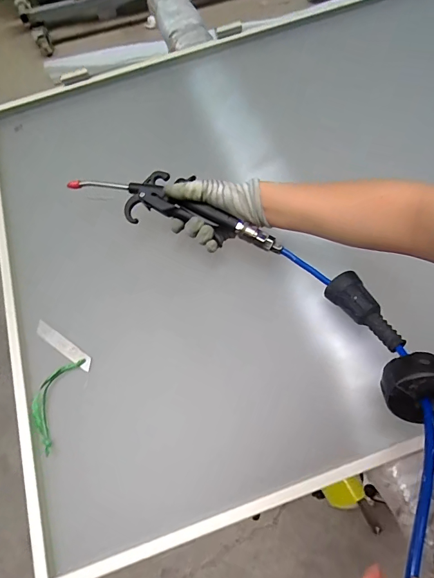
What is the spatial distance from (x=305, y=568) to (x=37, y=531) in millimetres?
979

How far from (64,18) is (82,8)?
14.9 cm

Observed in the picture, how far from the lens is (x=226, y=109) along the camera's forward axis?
666 mm

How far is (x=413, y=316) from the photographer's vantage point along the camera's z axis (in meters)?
0.535

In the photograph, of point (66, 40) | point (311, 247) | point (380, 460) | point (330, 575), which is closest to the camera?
point (380, 460)

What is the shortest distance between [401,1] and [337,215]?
2.047ft

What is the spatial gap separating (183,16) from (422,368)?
0.849 m

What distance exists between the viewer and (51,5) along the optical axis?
2.074 metres

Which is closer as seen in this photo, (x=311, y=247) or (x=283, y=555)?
(x=311, y=247)

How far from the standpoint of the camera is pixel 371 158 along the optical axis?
617 millimetres

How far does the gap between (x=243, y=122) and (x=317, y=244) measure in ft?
0.918

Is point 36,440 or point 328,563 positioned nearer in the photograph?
point 36,440

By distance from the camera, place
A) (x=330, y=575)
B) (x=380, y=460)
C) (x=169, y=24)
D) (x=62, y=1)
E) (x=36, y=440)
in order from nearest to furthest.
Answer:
(x=380, y=460)
(x=36, y=440)
(x=169, y=24)
(x=330, y=575)
(x=62, y=1)

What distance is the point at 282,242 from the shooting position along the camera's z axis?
55.8cm

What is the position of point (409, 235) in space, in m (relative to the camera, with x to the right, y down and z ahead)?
(0.198, -0.055, 0.393)

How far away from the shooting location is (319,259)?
0.552 meters

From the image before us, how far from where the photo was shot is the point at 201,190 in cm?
48.7

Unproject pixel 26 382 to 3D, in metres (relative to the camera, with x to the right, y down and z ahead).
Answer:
(-0.246, 0.121, 0.491)

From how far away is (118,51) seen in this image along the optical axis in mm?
1927

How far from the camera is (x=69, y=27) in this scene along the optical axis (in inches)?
89.04

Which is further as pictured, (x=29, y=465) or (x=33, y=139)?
(x=33, y=139)

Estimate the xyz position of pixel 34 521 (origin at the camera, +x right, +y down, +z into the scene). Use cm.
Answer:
(-20.1, 25.6, 42.0)

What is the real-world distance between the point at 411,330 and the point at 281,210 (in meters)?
0.260
